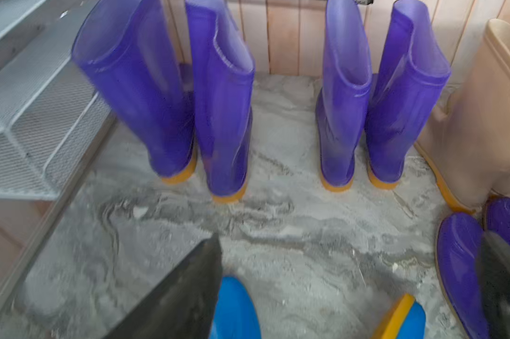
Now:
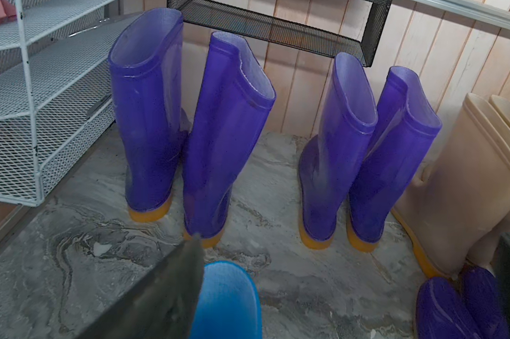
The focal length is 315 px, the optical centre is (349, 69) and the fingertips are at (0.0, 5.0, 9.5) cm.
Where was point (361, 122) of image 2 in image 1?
[353, 85]
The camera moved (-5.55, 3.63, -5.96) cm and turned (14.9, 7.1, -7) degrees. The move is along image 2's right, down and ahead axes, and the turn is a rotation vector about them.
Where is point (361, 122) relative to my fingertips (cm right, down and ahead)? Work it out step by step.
In image 1: (353, 85)
Lens distortion: small
Without the rotation = (353, 85) rotated by (-14.9, -7.1, 7) degrees = (306, 168)
Shift in x = 306 − 361 = -55 px
Pixels from centre = 306 − 349 = -43 px
Depth = (focal length × move right − pixels from centre × move ahead) / shift = (315 × (-5.55) − (-43) × (-5.96)) / (-55) = (-1748.25 − 256.28) / (-55) = -2004.53 / (-55) = 36.4 cm
Right of the camera ≈ 1.5 cm
Down from the camera ≈ 5.8 cm
Offset = (right, down, depth) − fingertips = (1.5, 5.8, 36.4) − (0.0, 5.0, 9.5) = (1.5, 0.8, 26.9) cm
Between the fingers? no
